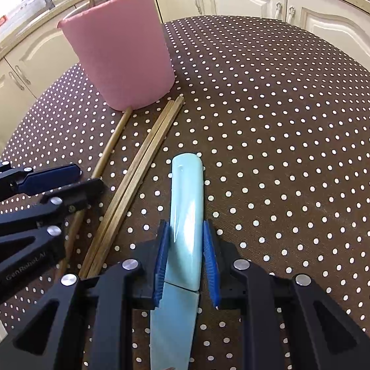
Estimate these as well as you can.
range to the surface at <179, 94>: 187 mm.
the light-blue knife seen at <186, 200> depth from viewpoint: 132 mm.
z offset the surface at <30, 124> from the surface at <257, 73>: 46 mm.
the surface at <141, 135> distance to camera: 173 mm.
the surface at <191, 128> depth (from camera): 166 mm.
